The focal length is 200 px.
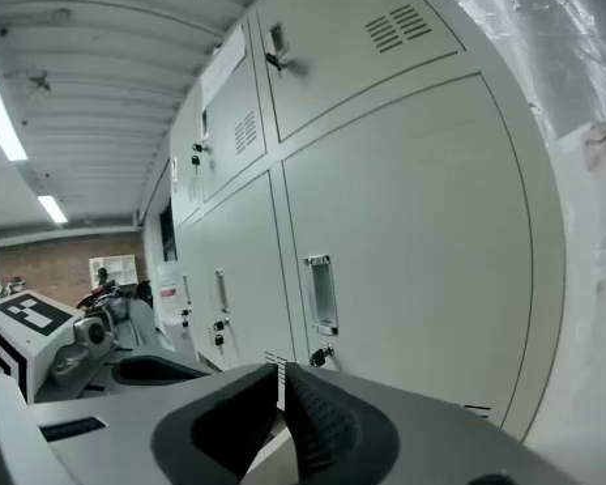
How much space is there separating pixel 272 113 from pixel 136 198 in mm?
4491

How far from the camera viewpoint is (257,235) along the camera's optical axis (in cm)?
34.3

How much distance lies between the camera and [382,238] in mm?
208

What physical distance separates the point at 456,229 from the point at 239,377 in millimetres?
206

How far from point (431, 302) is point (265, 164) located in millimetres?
303

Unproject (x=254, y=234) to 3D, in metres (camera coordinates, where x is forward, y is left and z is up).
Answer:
(0.349, 0.088, 0.015)

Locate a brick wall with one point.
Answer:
(55, 275)

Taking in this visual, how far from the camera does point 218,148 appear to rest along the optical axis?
428 mm

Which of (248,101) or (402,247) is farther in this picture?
(248,101)

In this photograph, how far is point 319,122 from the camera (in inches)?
9.81

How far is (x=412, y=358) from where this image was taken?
0.183m

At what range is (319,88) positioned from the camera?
0.245 meters

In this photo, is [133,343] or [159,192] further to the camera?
[159,192]

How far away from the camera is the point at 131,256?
371.6 centimetres

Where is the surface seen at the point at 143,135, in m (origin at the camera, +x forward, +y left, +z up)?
(1.823, 1.869, 1.361)

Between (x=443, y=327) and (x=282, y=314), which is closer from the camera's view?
(x=443, y=327)

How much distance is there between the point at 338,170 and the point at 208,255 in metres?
0.402

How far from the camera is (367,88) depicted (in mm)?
204
